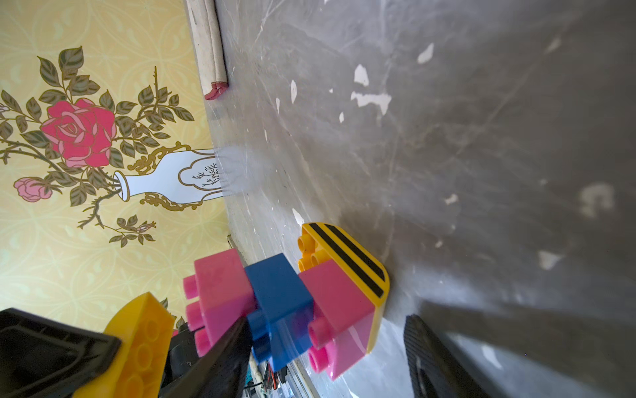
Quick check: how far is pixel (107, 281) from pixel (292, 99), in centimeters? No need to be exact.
70
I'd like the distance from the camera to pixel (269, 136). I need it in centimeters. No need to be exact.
19
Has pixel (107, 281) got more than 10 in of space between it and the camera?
yes
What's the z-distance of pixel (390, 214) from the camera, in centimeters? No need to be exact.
10
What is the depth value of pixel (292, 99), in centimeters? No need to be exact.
15
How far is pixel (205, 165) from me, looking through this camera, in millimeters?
607
